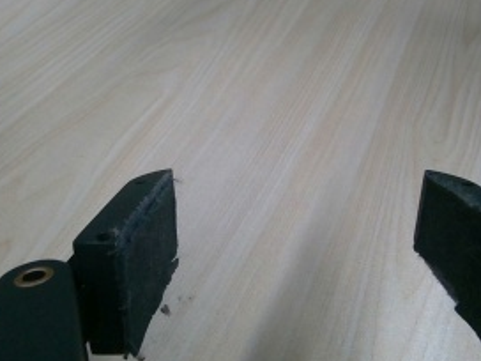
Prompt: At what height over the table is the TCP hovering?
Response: 66 mm

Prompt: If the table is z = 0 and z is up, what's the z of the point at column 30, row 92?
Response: 0 mm

